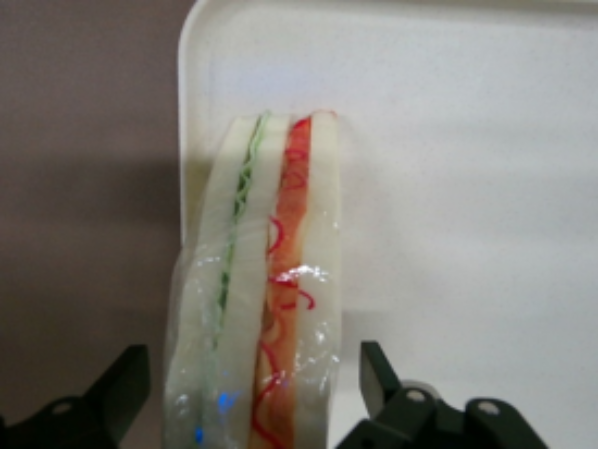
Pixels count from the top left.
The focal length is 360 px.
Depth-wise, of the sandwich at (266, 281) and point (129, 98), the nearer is the sandwich at (266, 281).
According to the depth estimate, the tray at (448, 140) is 16.9 cm from the camera.
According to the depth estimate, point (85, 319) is 20.3 cm from the camera.
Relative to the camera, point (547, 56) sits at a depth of 15.8 cm.
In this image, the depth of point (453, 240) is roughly 18.1 cm.
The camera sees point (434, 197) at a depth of 17.6 cm.
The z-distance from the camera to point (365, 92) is 16.4 cm.
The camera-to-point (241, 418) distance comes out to 9.9 cm.
